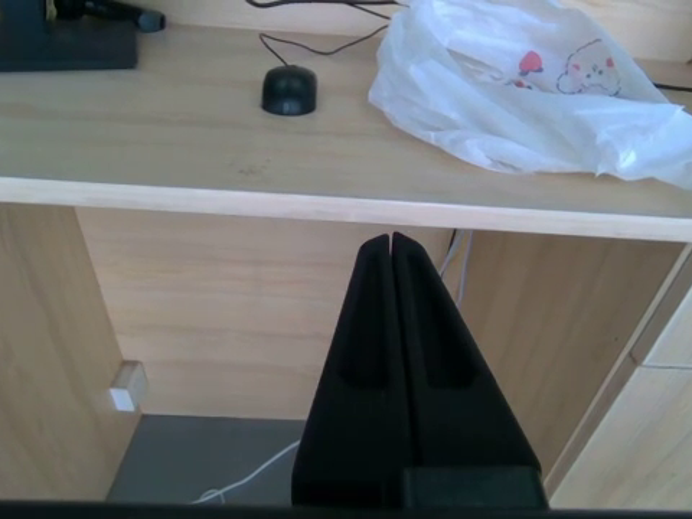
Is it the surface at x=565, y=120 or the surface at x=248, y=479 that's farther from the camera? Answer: I think the surface at x=248, y=479.
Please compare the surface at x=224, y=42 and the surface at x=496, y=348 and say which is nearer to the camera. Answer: The nearer one is the surface at x=224, y=42.
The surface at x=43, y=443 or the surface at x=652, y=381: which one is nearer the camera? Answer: The surface at x=652, y=381 is nearer.
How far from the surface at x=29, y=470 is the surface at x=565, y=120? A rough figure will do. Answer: The distance is about 97cm.
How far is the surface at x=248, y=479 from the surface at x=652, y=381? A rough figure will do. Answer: The distance is about 96cm.
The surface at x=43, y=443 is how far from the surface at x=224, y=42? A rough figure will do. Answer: Roughly 75cm in a straight line.
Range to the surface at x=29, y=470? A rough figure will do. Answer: The camera is 79cm from the surface at x=29, y=470.
